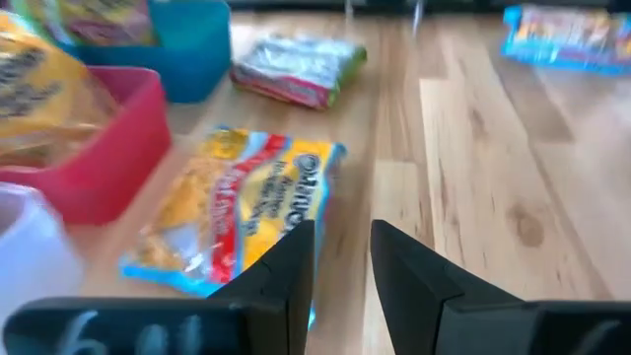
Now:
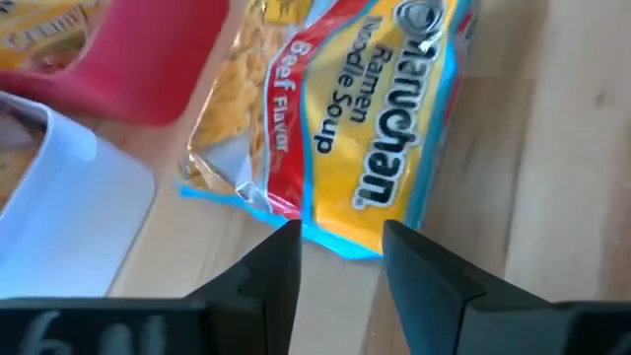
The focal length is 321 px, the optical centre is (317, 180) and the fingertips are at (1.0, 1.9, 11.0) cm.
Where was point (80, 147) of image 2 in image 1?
[42, 228]
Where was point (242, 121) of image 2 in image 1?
[192, 213]
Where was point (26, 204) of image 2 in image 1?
out of view
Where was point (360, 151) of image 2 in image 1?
[274, 234]
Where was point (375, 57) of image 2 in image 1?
[282, 182]
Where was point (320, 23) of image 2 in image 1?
[249, 160]
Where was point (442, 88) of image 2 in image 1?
[322, 200]
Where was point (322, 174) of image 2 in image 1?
[249, 248]
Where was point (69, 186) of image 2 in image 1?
[25, 257]
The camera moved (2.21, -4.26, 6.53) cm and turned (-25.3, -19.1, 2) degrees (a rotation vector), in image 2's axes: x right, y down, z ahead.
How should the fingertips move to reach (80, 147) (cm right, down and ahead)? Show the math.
Same point in image 1: (42, 228)
Lens distortion: small
With the camera's turn undone = (42, 228) rotated by (25.3, 19.1, -2) degrees = (186, 93)
Shift in x = 186 - 80 = 106 px
Pixels from centre = 186 - 317 = -131 px
Depth = (focal length · move right - pixels from centre · move ahead) / shift = (321 · 2.21 - (-131) · 6.53) / 106 = (709.41 - (-855.43)) / 106 = 1564.84 / 106 = 14.8 cm
Right of the camera = (x - centre x) · depth / focal length = (80 - 317) · 14.8 / 321 = -10.9 cm
Down from the camera = (y - centre y) · depth / focal length = (147 - 180) · 14.8 / 321 = -1.5 cm
From the fingertips = (right, down, depth) - fingertips = (-10.9, -1.5, 14.8) - (1.0, 1.9, 11.0) = (-11.9, -3.4, 3.8) cm
If I closed now, would that point be between the fingertips? no
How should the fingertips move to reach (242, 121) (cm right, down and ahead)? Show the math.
Same point in image 1: (192, 213)
Lens distortion: small
With the camera's turn undone = (192, 213) rotated by (25.3, 19.1, -2) degrees = (302, 71)
Shift in x = 302 - 242 = 60 px
Pixels from centre = 302 - 317 = -15 px
Depth = (focal length · move right - pixels from centre · move ahead) / shift = (321 · 2.21 - (-15) · 6.53) / 60 = (709.41 - (-97.95)) / 60 = 807.36 / 60 = 13.5 cm
Right of the camera = (x - centre x) · depth / focal length = (242 - 317) · 13.5 / 321 = -3.2 cm
Down from the camera = (y - centre y) · depth / focal length = (121 - 180) · 13.5 / 321 = -2.5 cm
From the fingertips = (right, down, depth) - fingertips = (-3.2, -2.5, 13.5) - (1.0, 1.9, 11.0) = (-4.2, -4.4, 2.5) cm
If I closed now, would that point be between the fingertips? no
